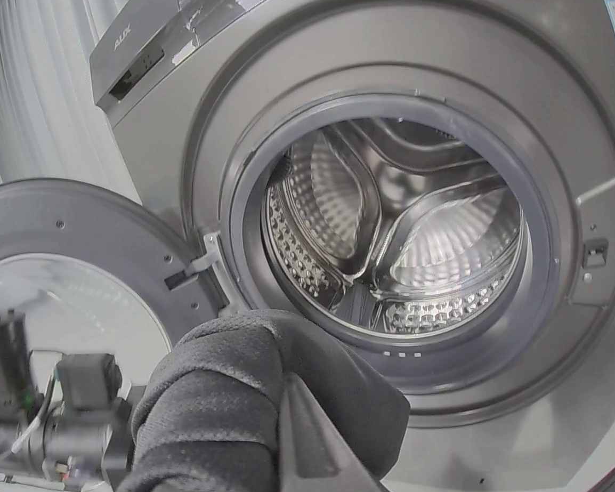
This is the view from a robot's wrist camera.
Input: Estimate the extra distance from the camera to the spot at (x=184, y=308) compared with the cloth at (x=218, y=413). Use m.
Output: 0.254 metres behind.
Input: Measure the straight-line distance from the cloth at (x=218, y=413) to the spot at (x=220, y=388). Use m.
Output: Just about 0.007 metres.
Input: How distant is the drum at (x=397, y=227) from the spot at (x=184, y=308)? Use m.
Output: Roughly 0.404 metres in a straight line.
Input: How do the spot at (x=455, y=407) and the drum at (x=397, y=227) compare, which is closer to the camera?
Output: Looks like the spot at (x=455, y=407).
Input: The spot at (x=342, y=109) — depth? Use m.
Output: It's about 0.200 metres away.
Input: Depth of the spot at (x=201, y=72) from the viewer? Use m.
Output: 0.220 metres from the camera.
